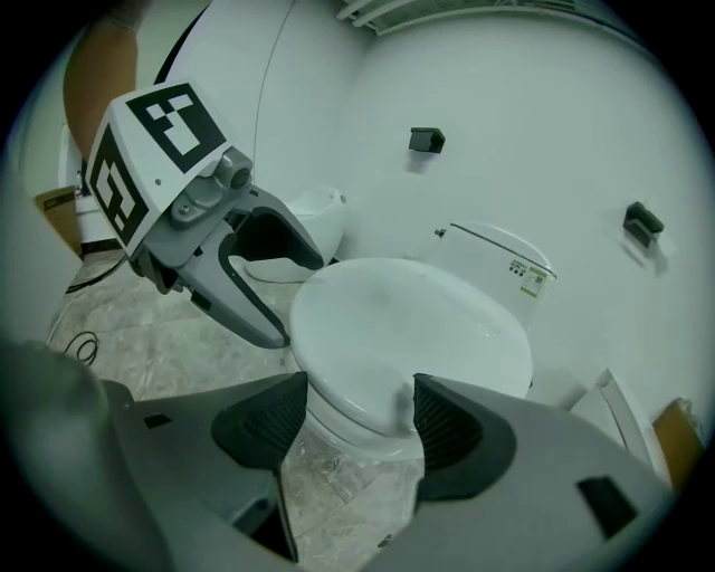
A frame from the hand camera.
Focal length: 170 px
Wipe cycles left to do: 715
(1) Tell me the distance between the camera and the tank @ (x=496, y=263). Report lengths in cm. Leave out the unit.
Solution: 41.1
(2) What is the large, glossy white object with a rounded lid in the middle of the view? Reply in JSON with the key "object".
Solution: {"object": "toilet"}
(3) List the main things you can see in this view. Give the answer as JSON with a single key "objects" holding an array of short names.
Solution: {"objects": ["white toilet with closed lid", "gripper with black-and-white markers", "gripper jaws with dark ridged pads", "person's arm", "dark wall-mounted fixtures", "black cable", "tiled floor", "white wall"]}
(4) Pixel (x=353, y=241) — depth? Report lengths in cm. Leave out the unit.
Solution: 128.8
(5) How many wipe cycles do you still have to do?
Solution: 715 wipe cycles
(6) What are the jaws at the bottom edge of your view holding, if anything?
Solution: Nothing, they're open and empty.
